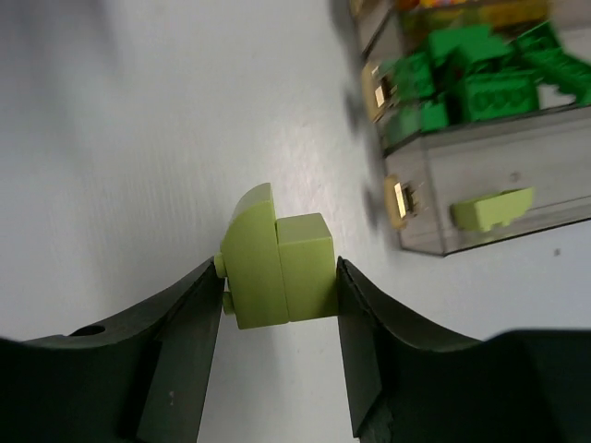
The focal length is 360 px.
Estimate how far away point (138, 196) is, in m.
0.267
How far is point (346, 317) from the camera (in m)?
0.115
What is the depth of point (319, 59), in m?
0.286
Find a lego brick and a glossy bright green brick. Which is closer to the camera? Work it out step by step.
Lego brick: at (307, 251), depth ≈ 12.6 cm
Glossy bright green brick: at (505, 94), depth ≈ 25.7 cm
Comparison: 12.6 < 25.7
Closer to the camera: lego brick
